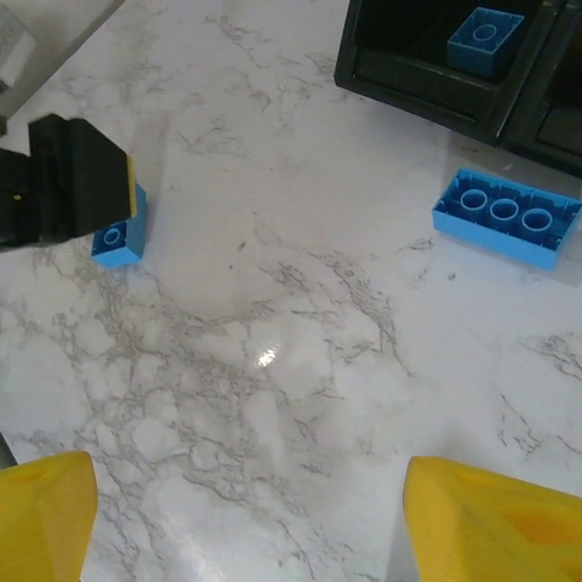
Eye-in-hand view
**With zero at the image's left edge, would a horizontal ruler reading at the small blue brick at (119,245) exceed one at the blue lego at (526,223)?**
no

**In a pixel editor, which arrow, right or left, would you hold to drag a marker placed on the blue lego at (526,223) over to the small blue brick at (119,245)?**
left

